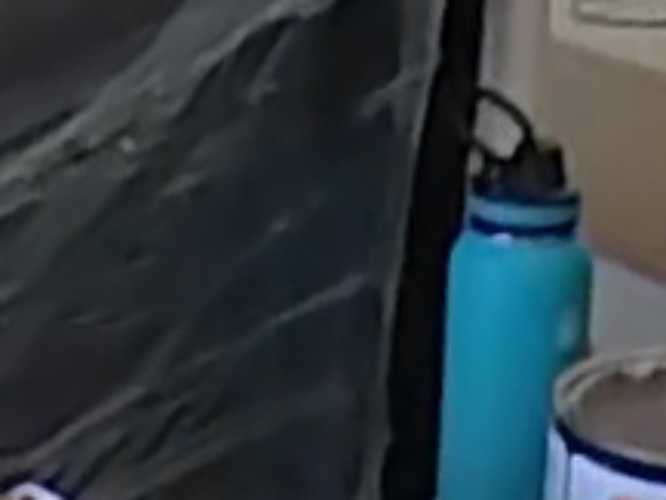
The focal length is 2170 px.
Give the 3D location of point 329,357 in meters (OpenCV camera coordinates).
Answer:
(-0.002, 0.068, 1.394)

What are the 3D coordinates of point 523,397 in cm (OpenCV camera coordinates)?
(11.8, 9.1, 135.6)

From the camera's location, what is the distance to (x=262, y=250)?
4.348 feet

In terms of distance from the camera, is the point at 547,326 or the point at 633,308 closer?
the point at 547,326

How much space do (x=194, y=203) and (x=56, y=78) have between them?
0.139 meters

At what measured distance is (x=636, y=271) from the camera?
2.390 m

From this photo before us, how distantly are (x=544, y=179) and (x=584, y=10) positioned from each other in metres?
1.408

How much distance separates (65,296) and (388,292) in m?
0.263

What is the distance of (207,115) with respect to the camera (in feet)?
4.112

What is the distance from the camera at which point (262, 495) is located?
1.398 meters

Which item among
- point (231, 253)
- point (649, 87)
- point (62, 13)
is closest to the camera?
point (62, 13)

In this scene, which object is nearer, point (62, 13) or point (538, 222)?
point (62, 13)

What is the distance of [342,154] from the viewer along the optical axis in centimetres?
135.2

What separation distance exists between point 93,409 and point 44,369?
4.8 centimetres

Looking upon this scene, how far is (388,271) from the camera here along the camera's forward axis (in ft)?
4.619

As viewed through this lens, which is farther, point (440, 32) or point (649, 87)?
point (649, 87)

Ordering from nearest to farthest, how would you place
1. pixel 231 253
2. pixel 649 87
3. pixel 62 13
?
pixel 62 13
pixel 231 253
pixel 649 87

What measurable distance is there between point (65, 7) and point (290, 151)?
8.32 inches

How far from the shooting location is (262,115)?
1288 mm

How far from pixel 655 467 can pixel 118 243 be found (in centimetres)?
33.2

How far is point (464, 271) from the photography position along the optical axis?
135.3 centimetres

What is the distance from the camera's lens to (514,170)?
1.339 metres

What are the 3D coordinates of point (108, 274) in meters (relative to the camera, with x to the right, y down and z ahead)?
(-0.128, 0.014, 1.246)
